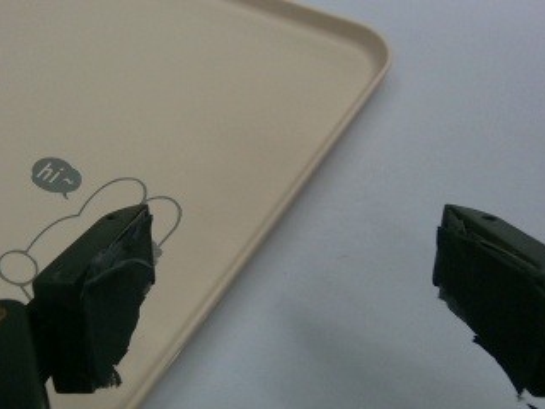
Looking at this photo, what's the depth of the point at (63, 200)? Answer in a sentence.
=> The scene depth at the point at (63, 200) is 179 mm.
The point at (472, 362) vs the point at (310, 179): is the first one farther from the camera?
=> no
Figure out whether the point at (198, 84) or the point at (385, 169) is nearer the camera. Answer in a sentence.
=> Of the point at (385, 169) and the point at (198, 84), the lower depth value goes to the point at (385, 169).
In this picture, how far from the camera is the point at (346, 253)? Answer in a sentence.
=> The point at (346, 253) is at a depth of 165 mm.
